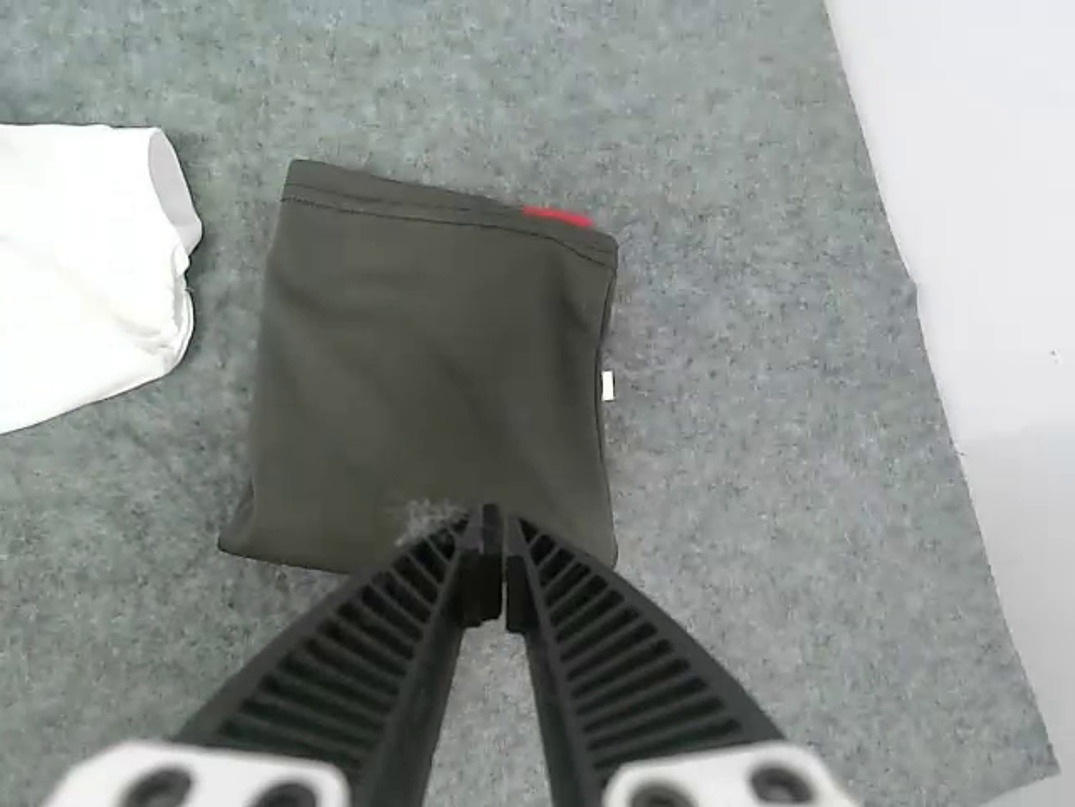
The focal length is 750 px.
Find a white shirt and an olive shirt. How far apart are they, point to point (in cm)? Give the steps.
White shirt: at (86, 269), depth: about 31.1 cm
Olive shirt: at (437, 387), depth: about 31.2 cm
Gap in the image plane: about 15.1 cm
Depth gap = 31.2 - 31.1 = 0.1 cm
Total distance = sqrt(gap in the image plane^2 + depth gap^2) = sqrt(15.1^2 + 0.1^2) = 15.1 cm
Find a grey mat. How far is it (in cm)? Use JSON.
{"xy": [756, 421], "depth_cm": 42.1}
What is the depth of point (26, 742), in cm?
27.3
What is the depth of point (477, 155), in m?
0.39
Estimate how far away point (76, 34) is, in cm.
32.8
